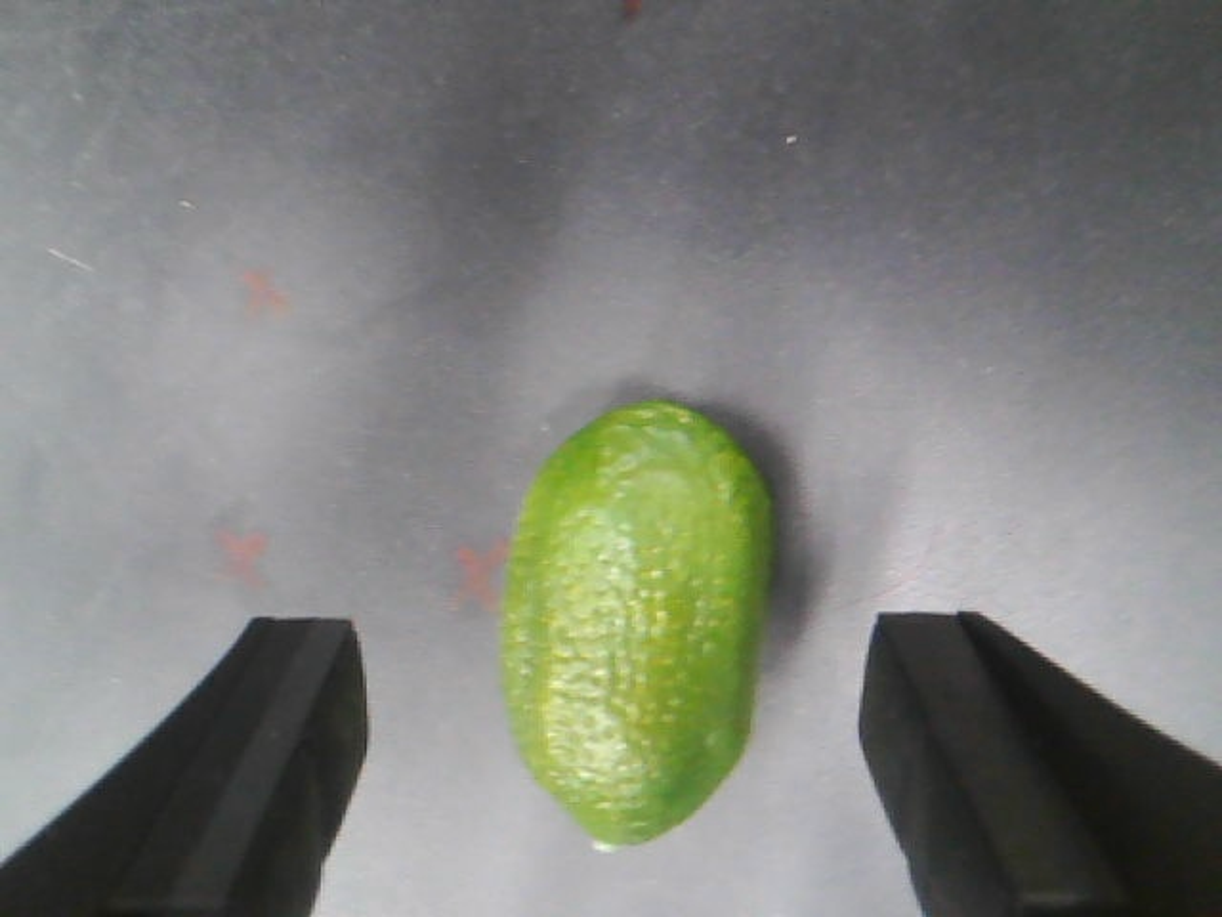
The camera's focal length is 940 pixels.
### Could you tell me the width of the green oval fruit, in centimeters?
4.7

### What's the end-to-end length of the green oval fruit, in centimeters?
8.1

